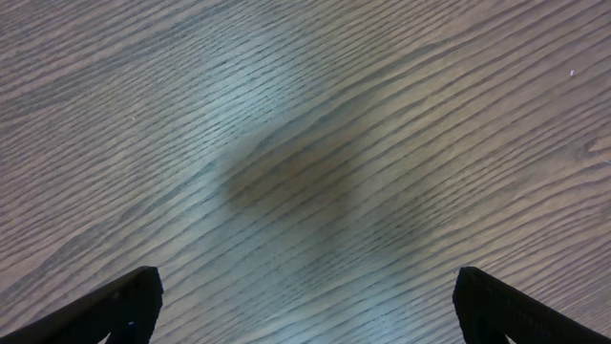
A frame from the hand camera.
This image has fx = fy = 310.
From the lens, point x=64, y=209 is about 0.206 m away.
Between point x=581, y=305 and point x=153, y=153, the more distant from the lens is point x=581, y=305.
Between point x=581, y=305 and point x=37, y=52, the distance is 0.426 m.
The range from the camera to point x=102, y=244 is 0.211 m.
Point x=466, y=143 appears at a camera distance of 0.216 m.
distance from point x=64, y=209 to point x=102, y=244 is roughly 0.034 m
